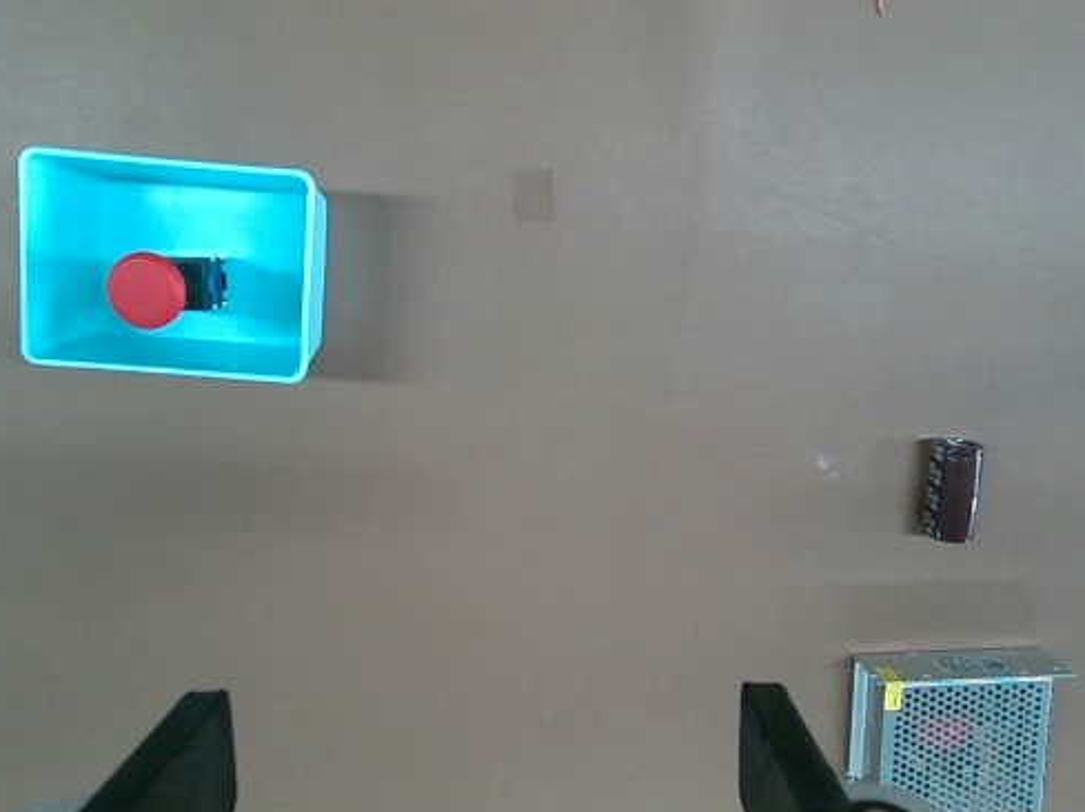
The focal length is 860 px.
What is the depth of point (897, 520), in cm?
55.4
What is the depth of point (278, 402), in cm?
51.8
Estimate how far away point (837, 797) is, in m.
0.12
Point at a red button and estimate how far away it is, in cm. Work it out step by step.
Pixel: (147, 293)
Endpoints: (107, 290), (185, 290)
Size in pixels = 185 - 107 = 78 px
Physical size ≈ 3.8 cm
Distance from the camera = focal length * physical size / size in pixels = 860 * 3.8 / 78 = 41.9 cm
